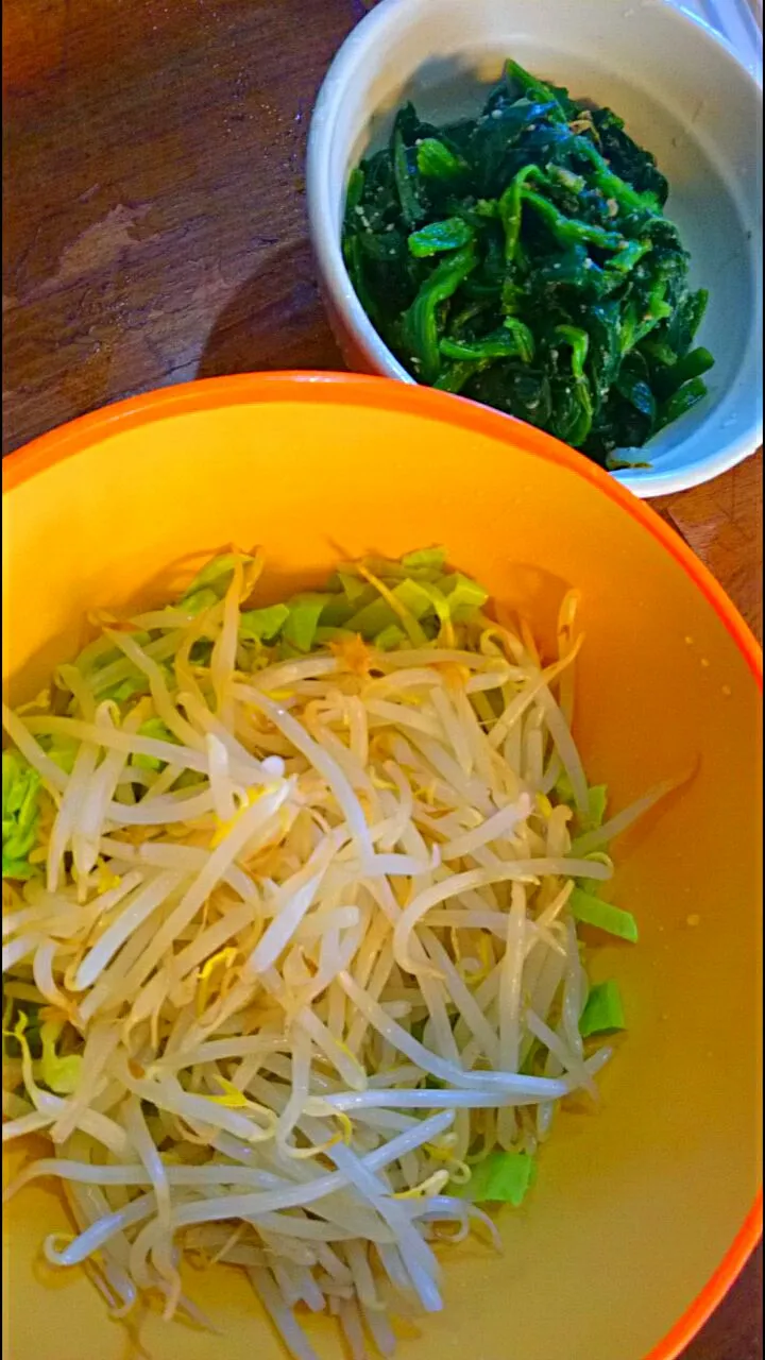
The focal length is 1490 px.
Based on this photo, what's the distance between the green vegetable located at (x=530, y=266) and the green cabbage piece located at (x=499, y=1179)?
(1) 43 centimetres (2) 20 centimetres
(2)
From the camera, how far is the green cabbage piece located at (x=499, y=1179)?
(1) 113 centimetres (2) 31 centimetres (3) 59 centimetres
(2)
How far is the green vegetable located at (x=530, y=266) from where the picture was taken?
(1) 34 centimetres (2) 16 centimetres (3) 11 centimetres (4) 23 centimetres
(1)
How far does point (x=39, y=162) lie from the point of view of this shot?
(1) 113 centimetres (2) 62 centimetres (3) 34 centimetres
(3)
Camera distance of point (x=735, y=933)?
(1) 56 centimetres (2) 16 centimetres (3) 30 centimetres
(3)
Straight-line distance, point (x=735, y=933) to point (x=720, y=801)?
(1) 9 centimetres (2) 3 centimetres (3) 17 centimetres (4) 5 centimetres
(2)
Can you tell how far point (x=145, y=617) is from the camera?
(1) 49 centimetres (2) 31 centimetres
(2)
